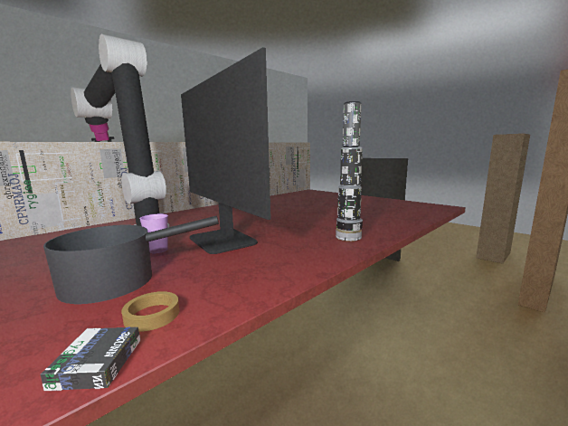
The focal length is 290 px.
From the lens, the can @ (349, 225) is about 92 cm away.
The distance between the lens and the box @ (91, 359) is 39 cm.
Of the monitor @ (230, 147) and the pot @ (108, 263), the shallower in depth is the pot.
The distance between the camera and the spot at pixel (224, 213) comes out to 94 cm.
